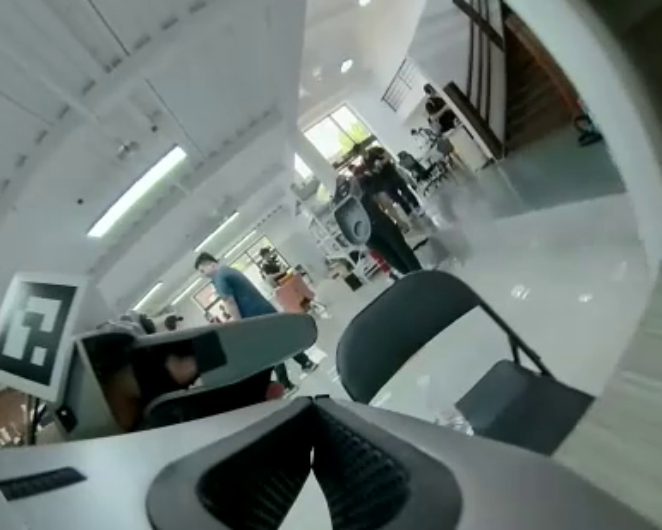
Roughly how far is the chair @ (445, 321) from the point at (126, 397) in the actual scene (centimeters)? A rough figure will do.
About 71 cm.

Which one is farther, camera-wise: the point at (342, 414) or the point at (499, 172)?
The point at (499, 172).

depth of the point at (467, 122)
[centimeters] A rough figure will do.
About 336 cm.

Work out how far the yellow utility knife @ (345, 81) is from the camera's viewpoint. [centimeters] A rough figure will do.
No yellow utility knife visible.

